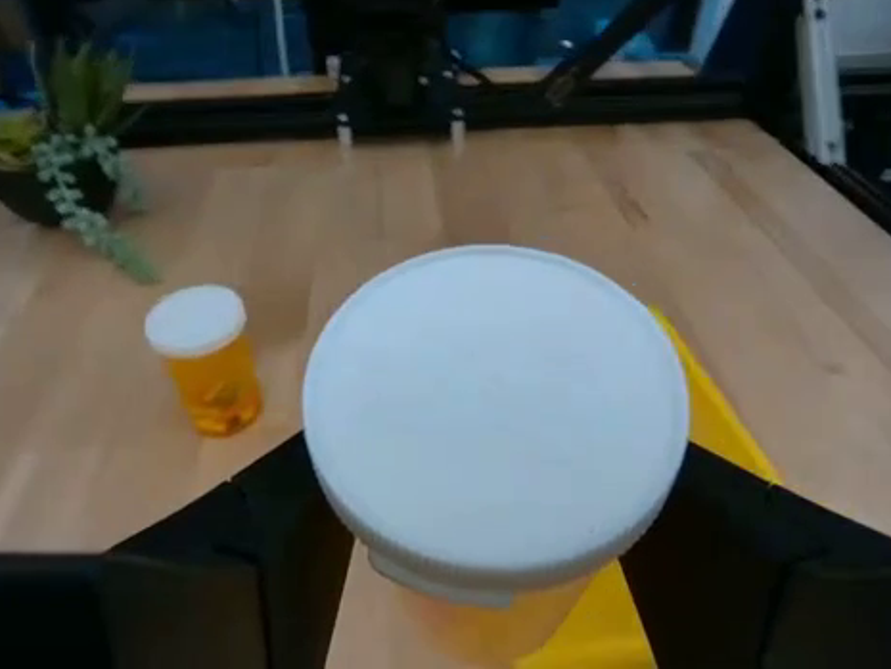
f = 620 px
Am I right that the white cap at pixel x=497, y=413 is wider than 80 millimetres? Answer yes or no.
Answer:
no
